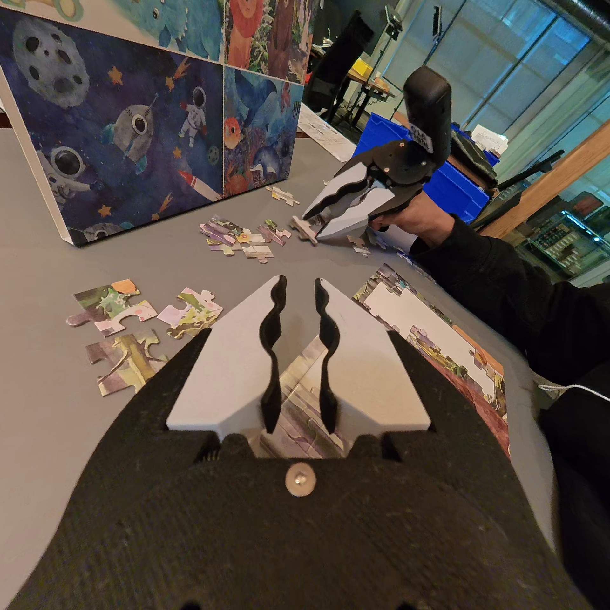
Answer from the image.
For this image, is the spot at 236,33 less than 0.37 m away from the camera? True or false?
True

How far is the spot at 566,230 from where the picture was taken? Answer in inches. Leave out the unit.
179.1

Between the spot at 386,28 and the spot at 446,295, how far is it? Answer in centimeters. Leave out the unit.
395.4

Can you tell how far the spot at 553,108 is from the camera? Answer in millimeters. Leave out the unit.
4483

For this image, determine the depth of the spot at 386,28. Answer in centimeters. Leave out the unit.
283.2

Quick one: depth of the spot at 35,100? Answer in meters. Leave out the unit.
0.126

